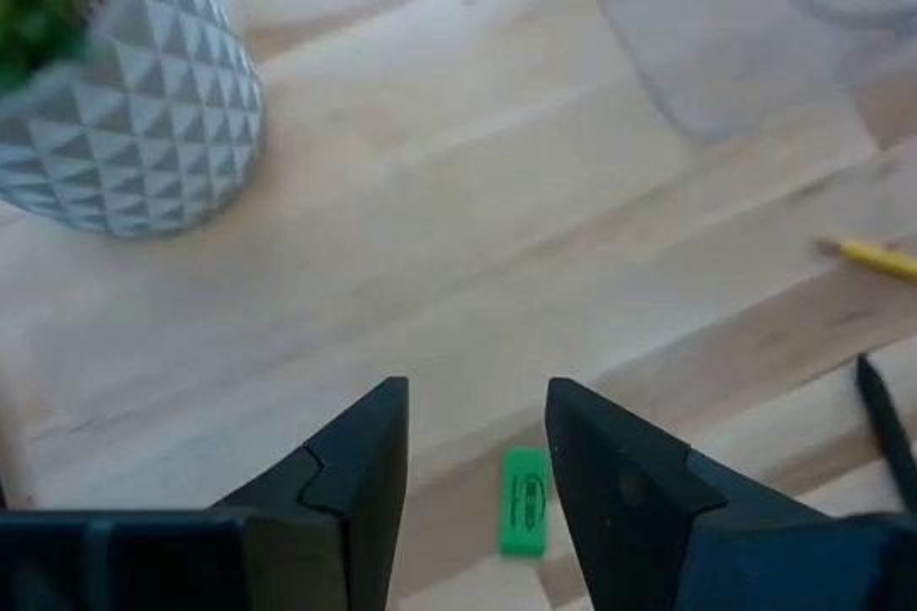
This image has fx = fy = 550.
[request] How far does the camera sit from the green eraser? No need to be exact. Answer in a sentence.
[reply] From the lens, the green eraser is about 0.25 m away.
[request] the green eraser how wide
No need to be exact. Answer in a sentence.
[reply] The breadth of the green eraser is about 0.02 m.
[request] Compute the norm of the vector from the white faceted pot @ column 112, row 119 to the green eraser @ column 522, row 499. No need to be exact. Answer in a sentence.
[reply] distance from the white faceted pot to the green eraser is roughly 0.22 m
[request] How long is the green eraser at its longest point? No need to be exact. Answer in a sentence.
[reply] Tip to tip, the green eraser measures about 0.05 m.
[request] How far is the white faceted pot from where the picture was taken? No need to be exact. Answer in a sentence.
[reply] Relative to the camera, the white faceted pot sits at a depth of 0.18 m.
